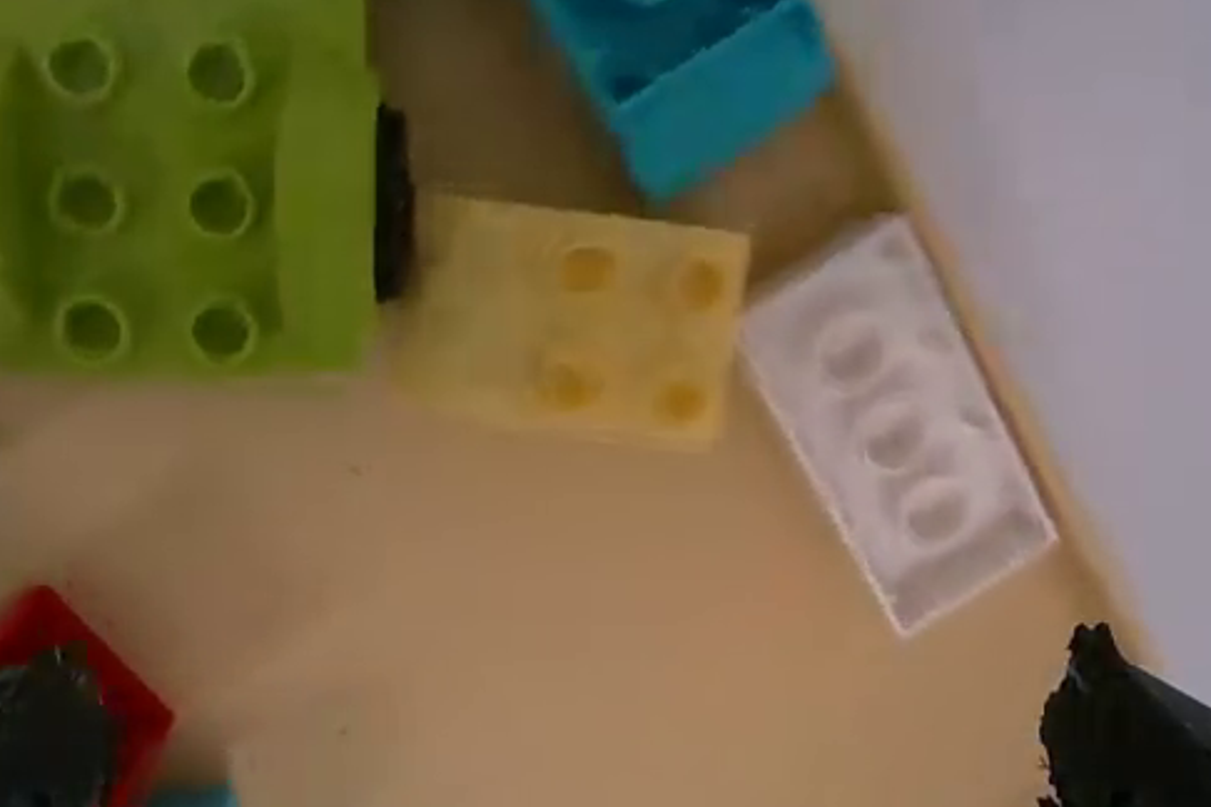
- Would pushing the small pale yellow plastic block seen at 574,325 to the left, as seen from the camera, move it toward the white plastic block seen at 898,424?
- No
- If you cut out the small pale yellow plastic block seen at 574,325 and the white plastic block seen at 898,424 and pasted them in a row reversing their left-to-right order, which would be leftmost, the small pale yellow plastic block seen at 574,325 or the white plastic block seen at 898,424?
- The white plastic block
